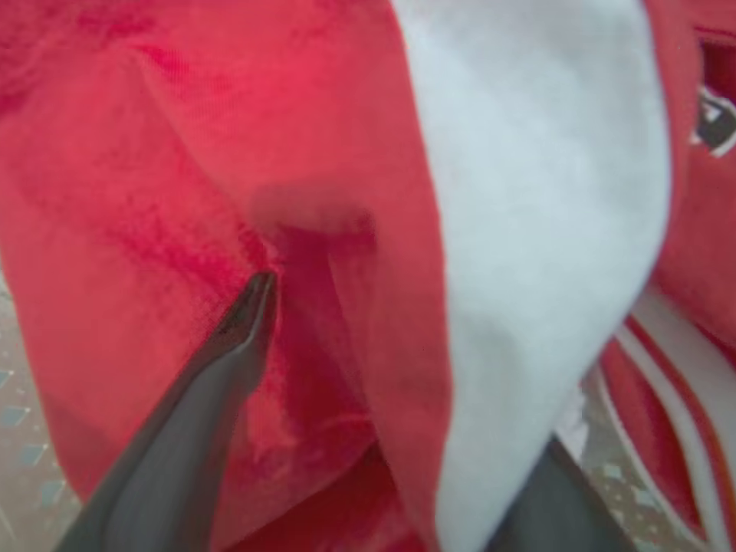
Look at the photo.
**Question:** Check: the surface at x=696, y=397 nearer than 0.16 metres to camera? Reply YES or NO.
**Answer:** YES.

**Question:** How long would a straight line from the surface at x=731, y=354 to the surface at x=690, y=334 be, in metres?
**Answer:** 0.009

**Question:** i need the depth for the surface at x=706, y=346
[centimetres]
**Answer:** 9.5

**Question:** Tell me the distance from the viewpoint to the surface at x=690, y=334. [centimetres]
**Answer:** 9.7

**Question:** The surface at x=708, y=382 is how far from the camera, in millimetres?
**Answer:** 94

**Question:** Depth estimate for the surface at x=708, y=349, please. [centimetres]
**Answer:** 9.5

